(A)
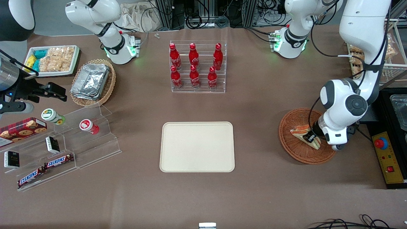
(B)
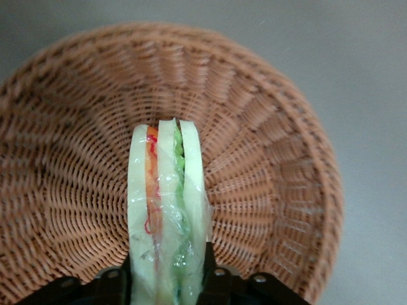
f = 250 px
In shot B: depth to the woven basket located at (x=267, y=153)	21.6 centimeters.
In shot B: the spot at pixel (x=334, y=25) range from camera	22.4 centimeters.
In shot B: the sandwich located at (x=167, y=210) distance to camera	15.1 centimeters.
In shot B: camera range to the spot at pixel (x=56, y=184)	21.9 centimeters.
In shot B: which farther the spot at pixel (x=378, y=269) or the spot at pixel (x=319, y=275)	The spot at pixel (x=378, y=269).
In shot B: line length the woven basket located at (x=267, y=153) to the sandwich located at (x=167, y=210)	10.7 centimeters.
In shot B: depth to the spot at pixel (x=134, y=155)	16.7 centimeters.
